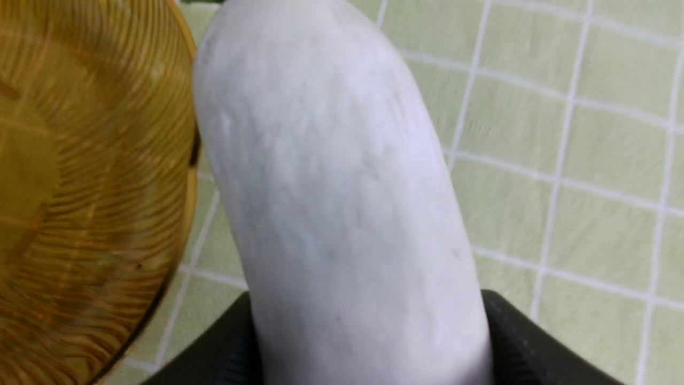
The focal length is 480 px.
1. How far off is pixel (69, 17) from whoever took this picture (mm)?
213 mm
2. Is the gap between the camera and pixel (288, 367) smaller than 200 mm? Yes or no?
yes
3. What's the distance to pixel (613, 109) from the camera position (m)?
0.23 m
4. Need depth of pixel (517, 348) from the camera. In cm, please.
9 cm
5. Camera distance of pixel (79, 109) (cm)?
21 cm
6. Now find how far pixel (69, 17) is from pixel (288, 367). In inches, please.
8 in
